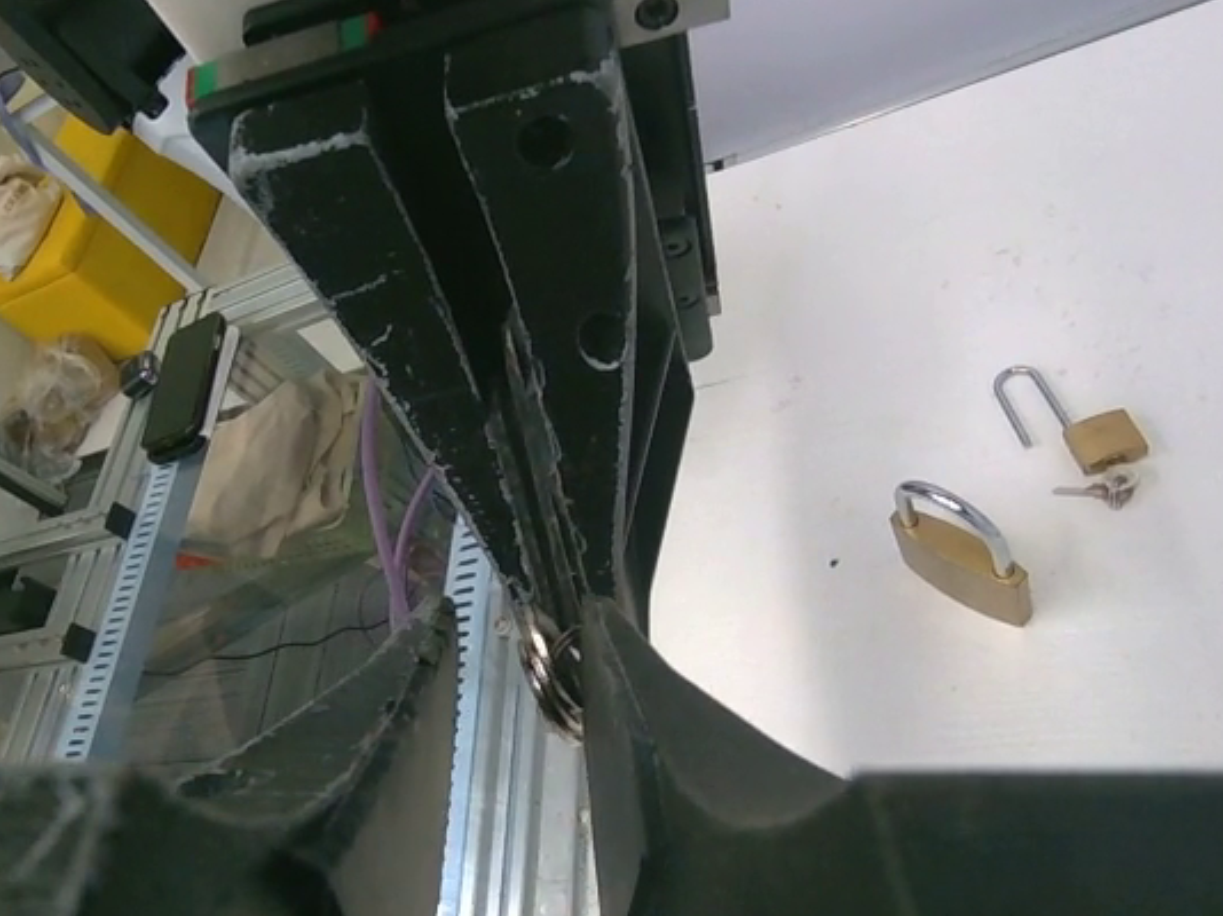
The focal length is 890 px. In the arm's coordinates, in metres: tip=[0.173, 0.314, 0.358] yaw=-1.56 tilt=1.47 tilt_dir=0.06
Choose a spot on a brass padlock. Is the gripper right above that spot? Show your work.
Brass padlock: pixel (969, 564)
Spot straight below the gripper: (555, 643)
Error right in the image: about 0.078 m
Error up in the image: about 0.137 m
Image right, in the arm's axes = (cos(yaw), sin(yaw)) = (cos(-1.56), sin(-1.56)) = (0.011, -1.000)
Image up, in the arm's axes = (-sin(yaw), cos(yaw)) = (1.000, 0.011)
Move = error right * image right + error up * image up = 0.078 * (0.011, -1.000) + 0.137 * (1.000, 0.011) = (0.138, -0.076) m
Goal = tip + move = (0.173, 0.314) + (0.138, -0.076) = (0.311, 0.238) m
Length of the move = sqrt(0.138^2 + (-0.076)^2) = 0.158 m
Lined up (within 0.02 m)? 0.158 >= 0.02, so no
